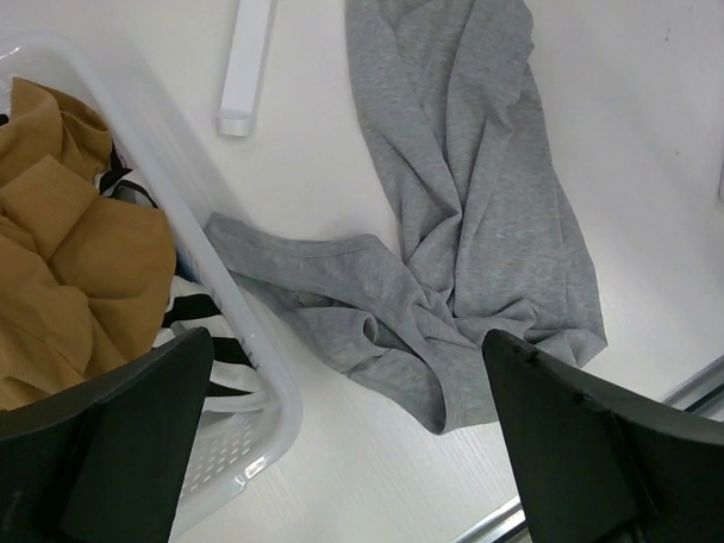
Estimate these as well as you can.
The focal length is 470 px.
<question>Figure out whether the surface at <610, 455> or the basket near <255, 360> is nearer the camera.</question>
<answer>It looks like the surface at <610, 455> is nearer.</answer>
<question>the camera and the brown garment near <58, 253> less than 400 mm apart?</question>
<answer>Yes</answer>
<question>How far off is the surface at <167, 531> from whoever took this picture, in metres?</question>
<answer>It's roughly 0.112 m from the lens.</answer>
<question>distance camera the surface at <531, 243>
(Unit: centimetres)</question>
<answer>The camera is 43.0 cm from the surface at <531, 243>.</answer>
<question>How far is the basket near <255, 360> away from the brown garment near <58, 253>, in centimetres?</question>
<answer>They're about 14.6 cm apart.</answer>
